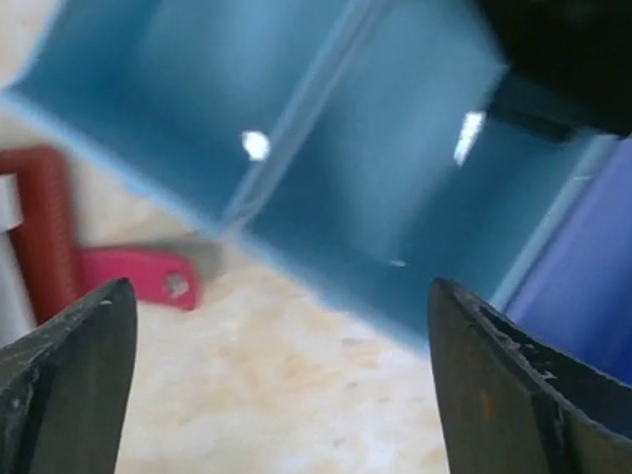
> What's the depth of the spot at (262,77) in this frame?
approx. 10.1 inches
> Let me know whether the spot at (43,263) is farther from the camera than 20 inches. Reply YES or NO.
NO
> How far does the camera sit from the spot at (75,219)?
approx. 10.8 inches
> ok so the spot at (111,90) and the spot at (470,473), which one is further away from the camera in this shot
the spot at (111,90)
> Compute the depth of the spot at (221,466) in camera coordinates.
approx. 11.4 inches
